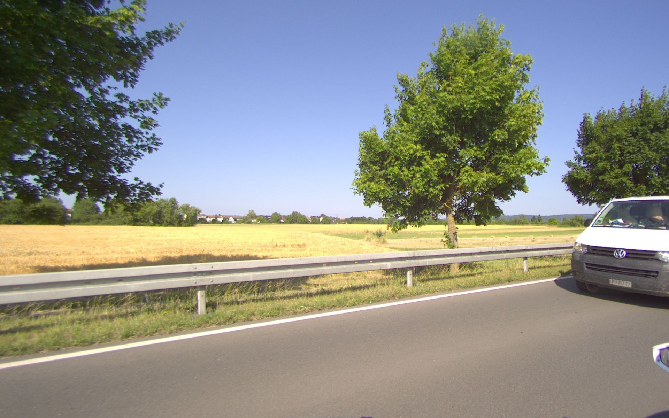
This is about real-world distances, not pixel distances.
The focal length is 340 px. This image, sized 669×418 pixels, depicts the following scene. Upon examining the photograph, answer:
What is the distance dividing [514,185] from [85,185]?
40.0 ft

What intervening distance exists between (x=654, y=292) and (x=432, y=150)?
19.9 feet

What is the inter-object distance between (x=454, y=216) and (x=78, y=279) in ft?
46.7

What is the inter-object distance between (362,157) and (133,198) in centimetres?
774

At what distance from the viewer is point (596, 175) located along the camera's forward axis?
18.7 m

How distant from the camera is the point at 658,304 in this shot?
19.2 ft

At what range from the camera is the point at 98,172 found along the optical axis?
7.91 metres

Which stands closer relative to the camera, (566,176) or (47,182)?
(47,182)

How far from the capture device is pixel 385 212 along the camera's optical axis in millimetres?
10975

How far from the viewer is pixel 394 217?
1117 cm

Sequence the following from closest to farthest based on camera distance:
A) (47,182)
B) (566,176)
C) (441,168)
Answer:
(47,182) → (441,168) → (566,176)

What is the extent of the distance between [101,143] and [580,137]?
80.8ft

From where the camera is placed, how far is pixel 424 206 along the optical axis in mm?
11278

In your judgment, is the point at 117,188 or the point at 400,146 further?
the point at 400,146

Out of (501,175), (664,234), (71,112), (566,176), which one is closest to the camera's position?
(664,234)

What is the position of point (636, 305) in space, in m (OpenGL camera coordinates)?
(5.10, -1.54, -5.85)

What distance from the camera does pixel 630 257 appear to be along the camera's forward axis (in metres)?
6.47

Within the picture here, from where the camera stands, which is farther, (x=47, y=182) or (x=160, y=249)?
(x=160, y=249)

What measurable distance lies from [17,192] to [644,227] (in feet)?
41.5

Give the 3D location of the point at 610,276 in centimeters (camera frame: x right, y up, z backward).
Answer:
(589, -133, -740)

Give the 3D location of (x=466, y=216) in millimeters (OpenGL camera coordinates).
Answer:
(5464, -202, -14461)

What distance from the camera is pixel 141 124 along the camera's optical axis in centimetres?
729

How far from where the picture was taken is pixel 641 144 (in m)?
17.7
